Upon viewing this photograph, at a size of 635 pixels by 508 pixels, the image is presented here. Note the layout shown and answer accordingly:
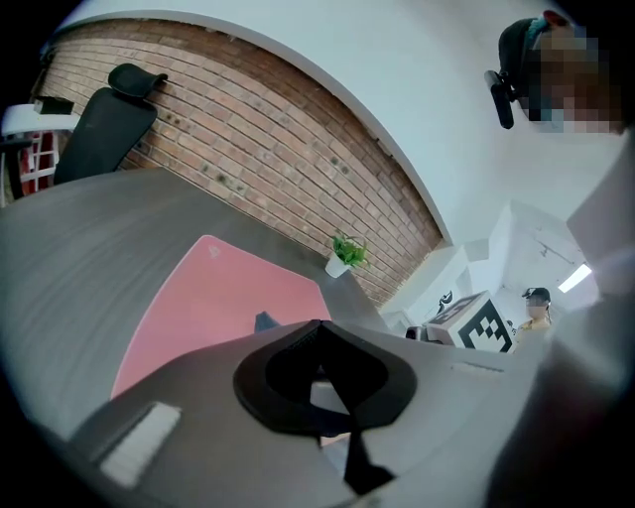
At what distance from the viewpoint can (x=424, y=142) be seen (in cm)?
55.6

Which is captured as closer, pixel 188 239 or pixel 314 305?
pixel 188 239

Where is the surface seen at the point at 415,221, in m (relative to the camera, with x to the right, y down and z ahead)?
(0.678, -0.203, 0.948)

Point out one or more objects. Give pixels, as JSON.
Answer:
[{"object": "black office chair", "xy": [104, 120]}, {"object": "cloth", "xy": [265, 320]}]

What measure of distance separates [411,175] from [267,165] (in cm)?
73.7

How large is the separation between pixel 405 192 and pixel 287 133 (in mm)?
743

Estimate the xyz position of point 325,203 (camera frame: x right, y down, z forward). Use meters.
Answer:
(0.032, -0.236, 0.738)

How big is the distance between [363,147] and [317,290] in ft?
2.313

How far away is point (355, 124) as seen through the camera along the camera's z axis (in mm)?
581

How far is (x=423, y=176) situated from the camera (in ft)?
2.119

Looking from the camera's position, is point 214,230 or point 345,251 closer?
point 214,230

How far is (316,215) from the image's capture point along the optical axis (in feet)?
2.476

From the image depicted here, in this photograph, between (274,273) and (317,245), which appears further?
(317,245)

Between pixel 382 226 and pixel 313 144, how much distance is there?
616 mm

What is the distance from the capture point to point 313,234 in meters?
0.799

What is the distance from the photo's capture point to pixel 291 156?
0.595 meters

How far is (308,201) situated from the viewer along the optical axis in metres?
0.712

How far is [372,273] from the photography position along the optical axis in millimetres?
1062
